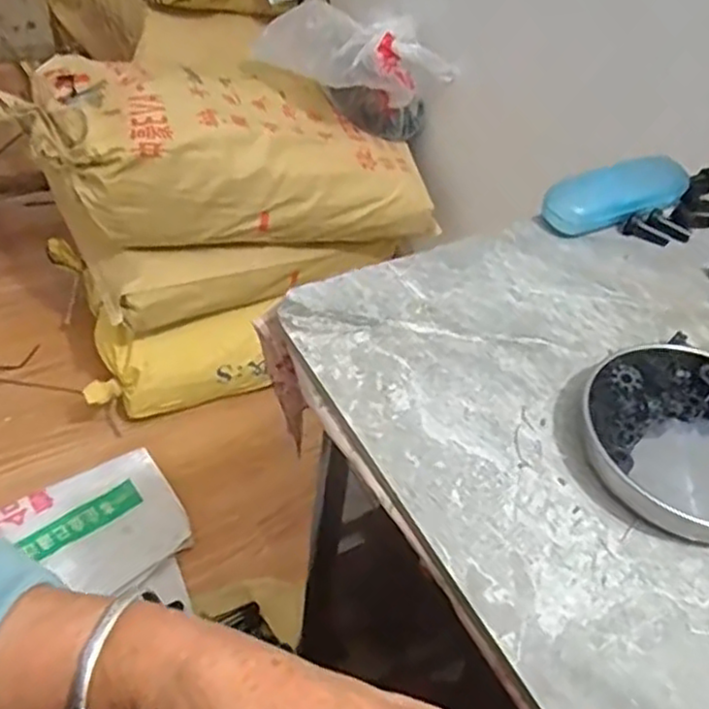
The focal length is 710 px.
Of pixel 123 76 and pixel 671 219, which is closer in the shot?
pixel 671 219

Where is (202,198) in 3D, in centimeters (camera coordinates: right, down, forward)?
(-24.7, -25.3, 115.6)

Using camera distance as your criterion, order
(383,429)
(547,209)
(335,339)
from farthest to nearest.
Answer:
(547,209), (335,339), (383,429)

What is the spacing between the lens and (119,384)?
1331 mm

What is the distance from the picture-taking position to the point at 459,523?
41.1 centimetres

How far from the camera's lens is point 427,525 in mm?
406

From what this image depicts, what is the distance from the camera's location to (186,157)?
1096 mm

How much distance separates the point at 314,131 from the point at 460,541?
101.2cm

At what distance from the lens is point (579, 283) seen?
57.5 centimetres

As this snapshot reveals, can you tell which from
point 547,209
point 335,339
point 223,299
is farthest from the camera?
point 223,299

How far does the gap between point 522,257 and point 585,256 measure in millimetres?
58

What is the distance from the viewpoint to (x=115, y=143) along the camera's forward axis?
3.530 ft

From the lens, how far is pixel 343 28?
117.6 centimetres

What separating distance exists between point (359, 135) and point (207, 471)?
0.699m

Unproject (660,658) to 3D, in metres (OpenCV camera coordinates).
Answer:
(0.158, 0.157, 0.368)

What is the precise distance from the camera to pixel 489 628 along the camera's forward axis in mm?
369

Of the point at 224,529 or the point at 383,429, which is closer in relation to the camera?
the point at 383,429

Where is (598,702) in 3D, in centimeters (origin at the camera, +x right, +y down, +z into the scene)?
(12.0, 17.1, 35.0)

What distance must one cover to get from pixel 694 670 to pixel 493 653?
10.3 cm

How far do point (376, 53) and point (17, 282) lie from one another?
3.352 ft

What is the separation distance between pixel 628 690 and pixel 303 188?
1.007m

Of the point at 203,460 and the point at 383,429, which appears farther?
the point at 203,460

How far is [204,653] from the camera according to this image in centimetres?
22.9
